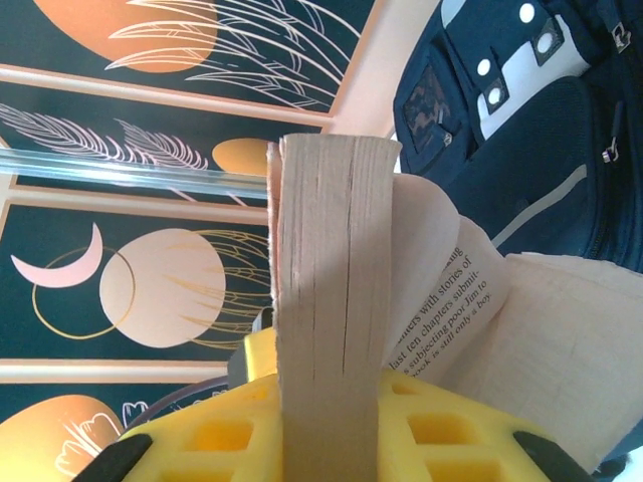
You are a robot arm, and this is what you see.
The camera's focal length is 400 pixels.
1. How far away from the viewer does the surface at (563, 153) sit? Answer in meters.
Approx. 0.262 m
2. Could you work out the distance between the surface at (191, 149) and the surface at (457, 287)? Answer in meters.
Approx. 0.802 m
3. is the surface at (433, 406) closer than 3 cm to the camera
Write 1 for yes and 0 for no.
0
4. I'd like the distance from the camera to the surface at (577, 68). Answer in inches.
Approx. 10.9 in
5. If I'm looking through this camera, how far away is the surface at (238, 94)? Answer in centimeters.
Approx. 66.5 cm
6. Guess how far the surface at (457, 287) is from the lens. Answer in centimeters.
Approx. 10.2 cm
